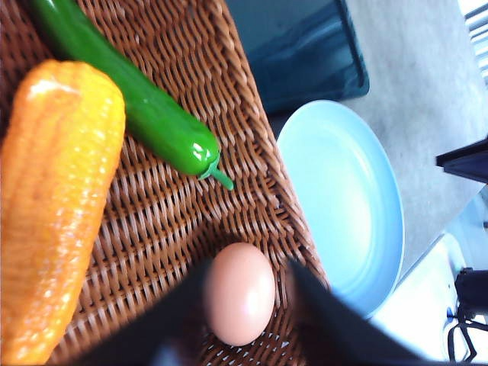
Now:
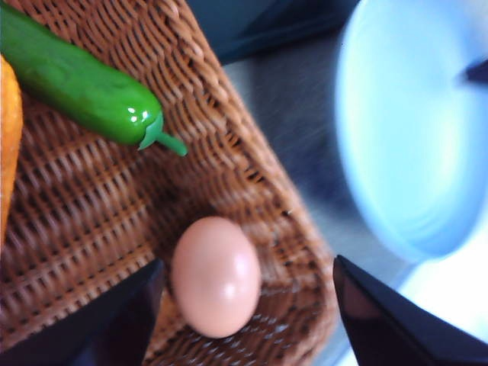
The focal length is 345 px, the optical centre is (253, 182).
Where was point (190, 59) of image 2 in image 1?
[249, 117]
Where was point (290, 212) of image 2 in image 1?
[307, 247]
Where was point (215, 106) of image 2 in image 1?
[261, 154]
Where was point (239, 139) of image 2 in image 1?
[275, 183]
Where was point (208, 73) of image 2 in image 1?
[261, 130]
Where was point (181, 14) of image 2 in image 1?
[248, 82]
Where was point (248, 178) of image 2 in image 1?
[276, 215]
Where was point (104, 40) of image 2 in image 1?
[177, 87]
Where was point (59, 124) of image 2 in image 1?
[132, 148]
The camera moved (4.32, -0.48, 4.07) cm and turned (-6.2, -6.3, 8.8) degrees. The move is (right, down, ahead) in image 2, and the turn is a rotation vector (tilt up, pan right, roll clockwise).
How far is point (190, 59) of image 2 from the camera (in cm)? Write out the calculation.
Match in image 1: (249, 117)
Lens distortion: small
Without the rotation = (249, 117) rotated by (6.2, 6.3, -8.8) degrees = (274, 76)
Disparity in x = 274 - 190 = 84 px
Pixels from centre = 274 - 253 = 21 px
Depth = (focal length * move right - pixels from centre * move ahead) / disparity = (345 * 4.32 - 21 * 4.07) / 84 = (1490.4 - 85.47) / 84 = 1404.93 / 84 = 16.7 cm
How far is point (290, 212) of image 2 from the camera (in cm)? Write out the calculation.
Match in image 1: (307, 247)
Lens distortion: small
Without the rotation = (307, 247) rotated by (6.2, 6.3, -8.8) degrees = (352, 198)
Disparity in x = 352 - 290 = 62 px
Pixels from centre = 352 - 253 = 99 px
Depth = (focal length * move right - pixels from centre * move ahead) / disparity = (345 * 4.32 - 99 * 4.07) / 62 = (1490.4 - 402.93) / 62 = 1087.47 / 62 = 17.5 cm
